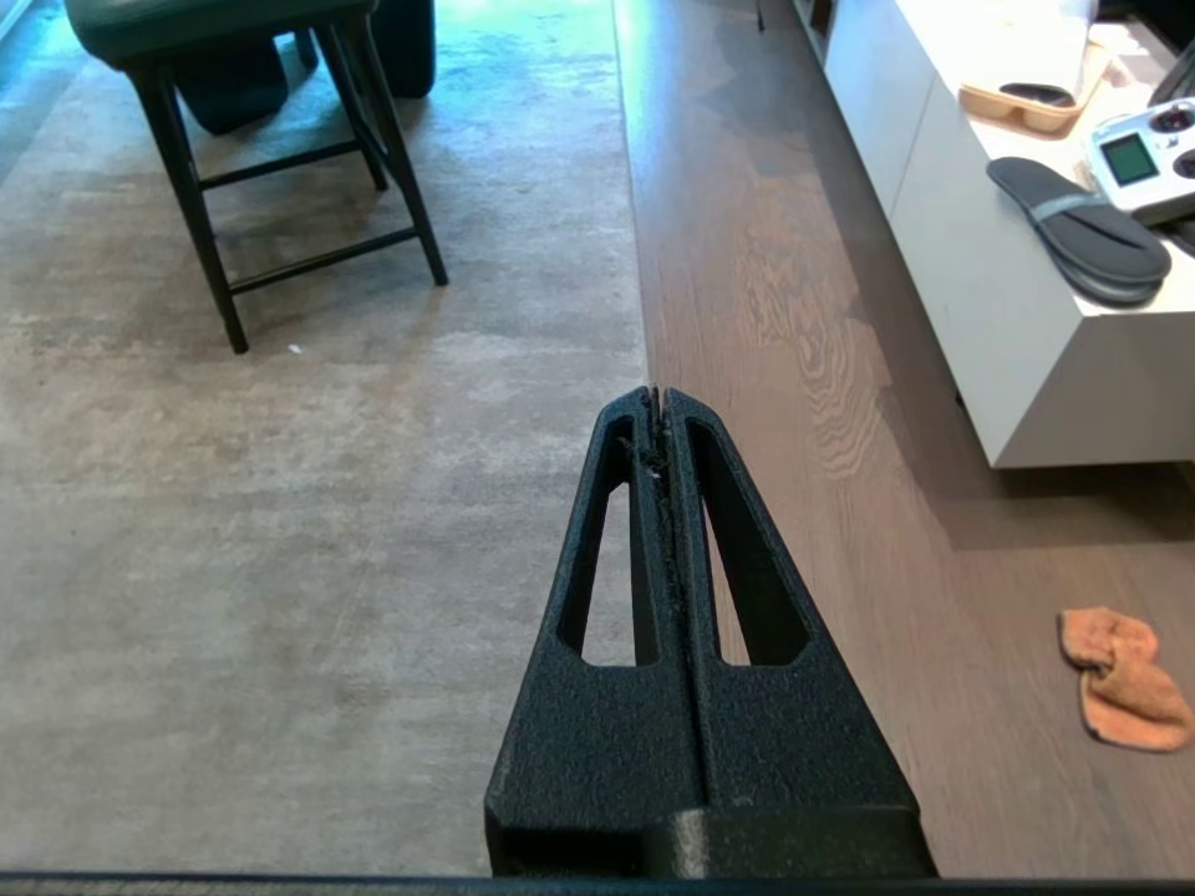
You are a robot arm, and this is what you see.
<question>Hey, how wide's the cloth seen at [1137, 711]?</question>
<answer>~10.6 centimeters</answer>
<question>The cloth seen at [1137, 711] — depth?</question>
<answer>~102.6 centimeters</answer>
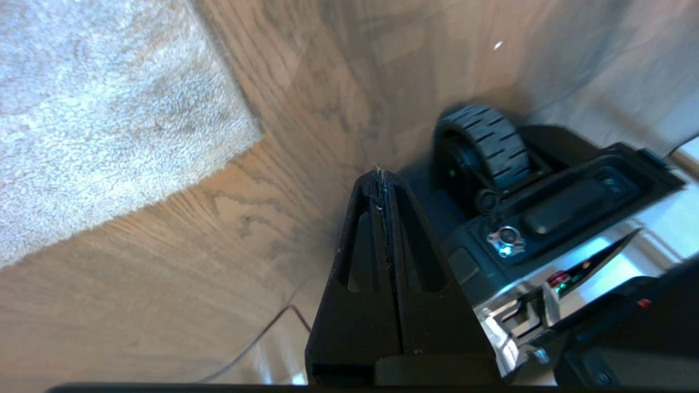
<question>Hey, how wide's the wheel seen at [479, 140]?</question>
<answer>~11.7 centimeters</answer>
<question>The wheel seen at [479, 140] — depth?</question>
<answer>~43.2 centimeters</answer>
